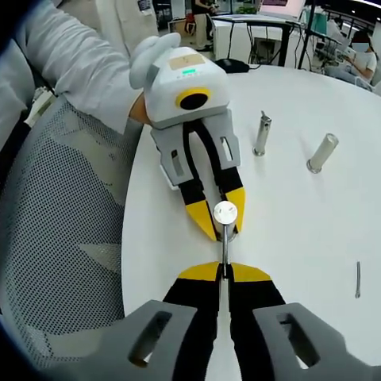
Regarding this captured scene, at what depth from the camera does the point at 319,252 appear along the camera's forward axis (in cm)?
14.6

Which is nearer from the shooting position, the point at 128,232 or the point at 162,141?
the point at 162,141

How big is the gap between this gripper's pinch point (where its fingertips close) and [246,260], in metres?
0.056

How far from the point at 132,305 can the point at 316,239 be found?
0.237 metres

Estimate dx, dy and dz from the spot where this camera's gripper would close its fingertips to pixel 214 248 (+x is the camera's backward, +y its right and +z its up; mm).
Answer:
(-54, 2, -1)

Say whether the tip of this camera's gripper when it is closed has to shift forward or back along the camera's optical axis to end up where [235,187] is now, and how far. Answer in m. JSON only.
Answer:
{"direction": "forward", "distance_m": 0.038}

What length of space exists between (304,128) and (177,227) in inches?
10.78

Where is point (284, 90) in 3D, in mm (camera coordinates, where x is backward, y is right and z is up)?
(-305, 215, 243)

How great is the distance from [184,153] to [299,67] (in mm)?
2068

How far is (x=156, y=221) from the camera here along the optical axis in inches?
8.06

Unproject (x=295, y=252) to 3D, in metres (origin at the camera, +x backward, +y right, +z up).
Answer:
(-0.155, 0.117, -0.071)

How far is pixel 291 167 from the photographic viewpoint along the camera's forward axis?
0.207 m

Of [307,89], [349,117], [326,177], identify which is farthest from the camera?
[307,89]

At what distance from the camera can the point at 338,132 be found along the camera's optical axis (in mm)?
225

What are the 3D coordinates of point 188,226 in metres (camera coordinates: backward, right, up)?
(-0.194, -0.003, -0.042)

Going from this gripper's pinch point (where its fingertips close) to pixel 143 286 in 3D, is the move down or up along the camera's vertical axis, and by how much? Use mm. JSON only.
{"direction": "down", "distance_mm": 47}

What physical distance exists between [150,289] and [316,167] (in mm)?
272

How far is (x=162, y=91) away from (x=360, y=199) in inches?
11.67

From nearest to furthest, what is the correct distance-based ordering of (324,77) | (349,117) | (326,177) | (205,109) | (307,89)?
(205,109) < (326,177) < (349,117) < (307,89) < (324,77)

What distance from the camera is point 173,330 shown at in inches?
1.67

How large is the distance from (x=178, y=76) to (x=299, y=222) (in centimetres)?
19.6

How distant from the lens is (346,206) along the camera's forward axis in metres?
0.162

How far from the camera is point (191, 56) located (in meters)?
0.091

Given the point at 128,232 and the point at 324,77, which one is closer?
the point at 128,232

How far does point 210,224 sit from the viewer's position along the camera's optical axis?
0.162 meters

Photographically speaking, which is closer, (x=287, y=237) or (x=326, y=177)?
(x=287, y=237)

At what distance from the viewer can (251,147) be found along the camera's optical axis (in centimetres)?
23.4
